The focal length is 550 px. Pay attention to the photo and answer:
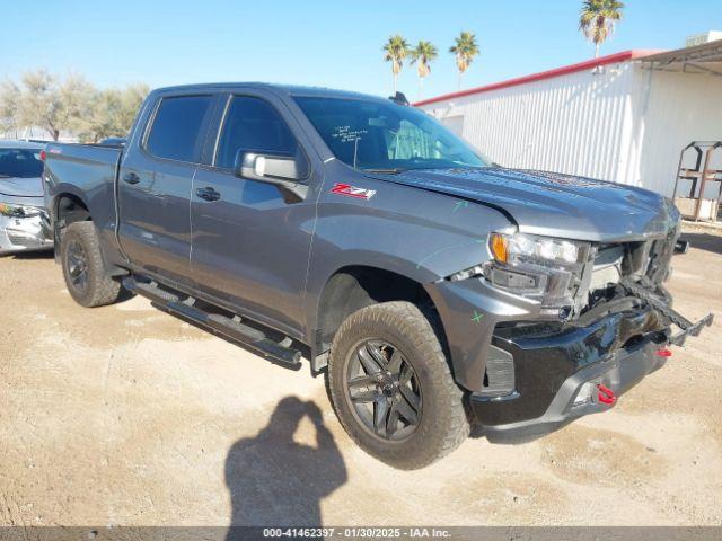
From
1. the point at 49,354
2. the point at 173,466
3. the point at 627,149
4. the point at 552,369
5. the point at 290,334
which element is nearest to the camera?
the point at 552,369

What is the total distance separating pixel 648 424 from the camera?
350 cm

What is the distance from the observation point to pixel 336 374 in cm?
317

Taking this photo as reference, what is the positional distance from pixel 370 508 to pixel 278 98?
245 cm

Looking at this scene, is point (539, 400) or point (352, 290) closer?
point (539, 400)

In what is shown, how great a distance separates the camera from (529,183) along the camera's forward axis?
3.07 metres

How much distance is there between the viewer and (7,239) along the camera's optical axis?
22.9ft

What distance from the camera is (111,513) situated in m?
2.53

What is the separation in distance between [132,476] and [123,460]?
166 millimetres

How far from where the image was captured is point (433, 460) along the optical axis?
278 cm

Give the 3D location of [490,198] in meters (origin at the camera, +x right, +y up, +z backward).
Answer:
(0.60, 0.33, -2.58)

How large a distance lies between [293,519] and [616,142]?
15.4 m

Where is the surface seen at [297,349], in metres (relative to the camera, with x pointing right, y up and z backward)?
(-0.41, -0.52, -3.60)

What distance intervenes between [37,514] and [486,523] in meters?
2.05

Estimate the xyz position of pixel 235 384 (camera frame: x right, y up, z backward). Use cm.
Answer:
(-88, -80, -387)

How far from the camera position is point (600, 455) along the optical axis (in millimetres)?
3145

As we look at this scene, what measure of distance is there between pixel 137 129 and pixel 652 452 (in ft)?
14.5

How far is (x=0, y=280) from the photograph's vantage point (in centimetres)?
636

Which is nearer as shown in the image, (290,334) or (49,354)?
(290,334)

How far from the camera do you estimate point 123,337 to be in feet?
15.3

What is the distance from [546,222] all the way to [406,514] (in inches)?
59.2

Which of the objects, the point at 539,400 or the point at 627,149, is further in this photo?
the point at 627,149

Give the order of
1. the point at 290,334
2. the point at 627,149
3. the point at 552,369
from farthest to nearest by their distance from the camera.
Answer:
the point at 627,149
the point at 290,334
the point at 552,369
